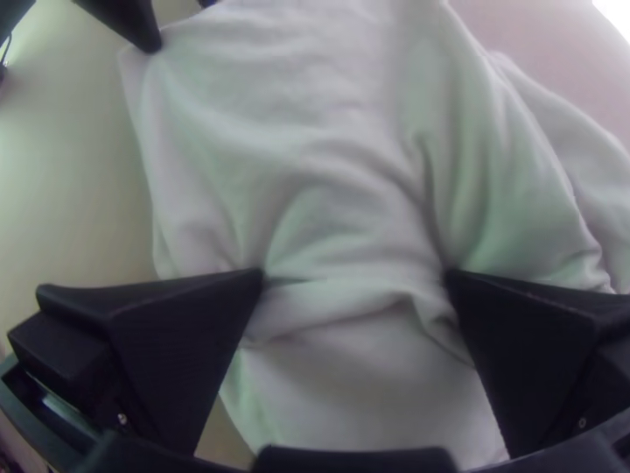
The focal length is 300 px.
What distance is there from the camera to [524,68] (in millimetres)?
126

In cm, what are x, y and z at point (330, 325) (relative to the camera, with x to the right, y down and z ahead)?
(0.5, 3.0, 9.9)

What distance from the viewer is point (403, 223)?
9.7 centimetres

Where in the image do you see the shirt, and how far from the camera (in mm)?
(328, 175), 98 mm

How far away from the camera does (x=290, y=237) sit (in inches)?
4.02

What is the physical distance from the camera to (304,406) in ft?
0.322

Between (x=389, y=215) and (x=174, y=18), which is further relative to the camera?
(x=174, y=18)

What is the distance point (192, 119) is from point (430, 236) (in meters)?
0.103

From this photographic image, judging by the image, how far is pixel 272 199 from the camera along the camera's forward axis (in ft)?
0.334

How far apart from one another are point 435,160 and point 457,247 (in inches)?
1.24

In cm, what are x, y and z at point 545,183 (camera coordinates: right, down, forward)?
(7.6, -1.6, 7.8)

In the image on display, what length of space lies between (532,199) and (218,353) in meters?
0.111

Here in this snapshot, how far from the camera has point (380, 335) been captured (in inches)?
3.81

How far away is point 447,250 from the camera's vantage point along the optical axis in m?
0.097

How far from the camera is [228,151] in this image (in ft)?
0.346

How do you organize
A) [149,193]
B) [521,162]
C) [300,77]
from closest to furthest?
[521,162] → [300,77] → [149,193]

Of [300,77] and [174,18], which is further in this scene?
[174,18]

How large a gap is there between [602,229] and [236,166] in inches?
5.91
